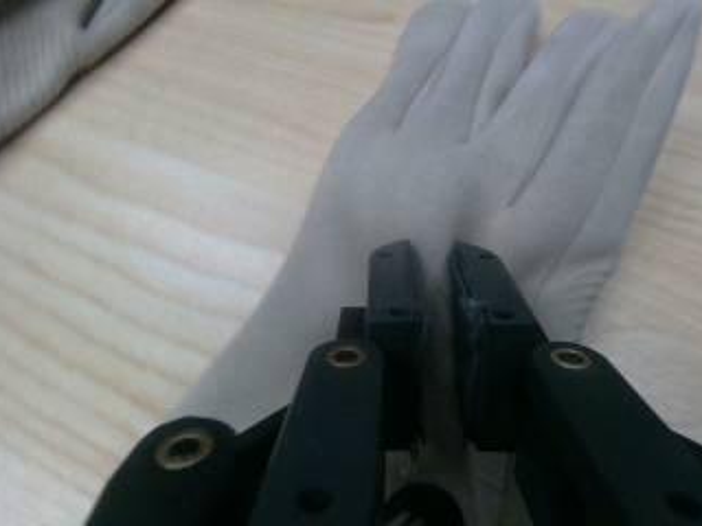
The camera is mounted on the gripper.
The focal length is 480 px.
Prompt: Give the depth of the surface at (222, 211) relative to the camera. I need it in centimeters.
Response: 13.8

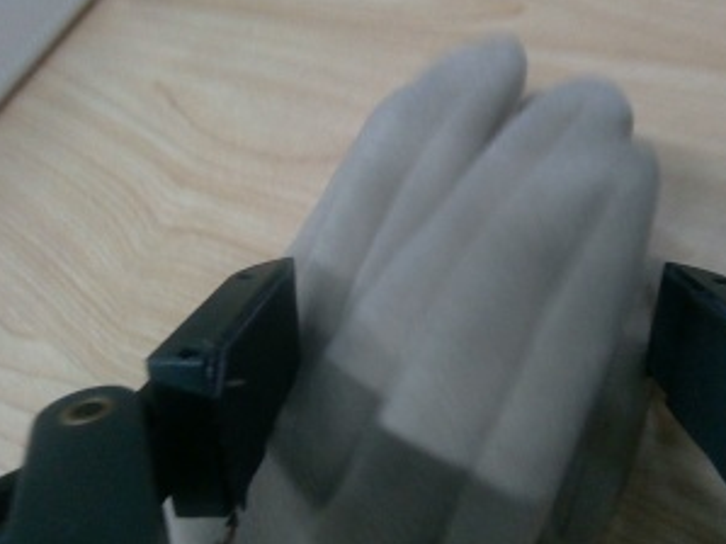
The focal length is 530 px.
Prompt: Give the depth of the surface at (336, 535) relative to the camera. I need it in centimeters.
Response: 8.7

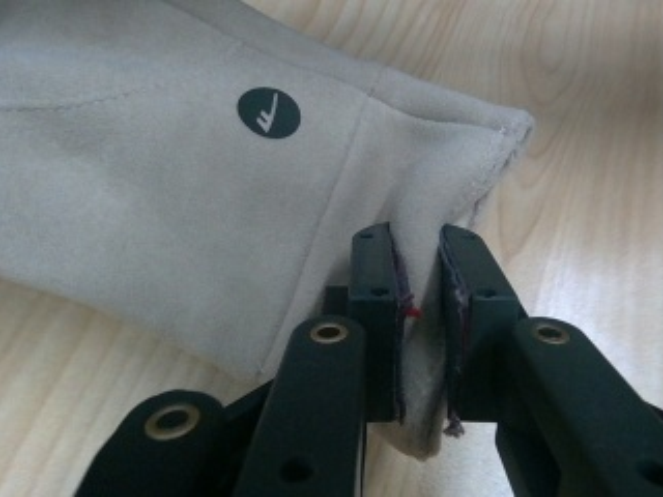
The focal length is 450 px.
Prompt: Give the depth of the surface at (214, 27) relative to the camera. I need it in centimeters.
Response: 18.6

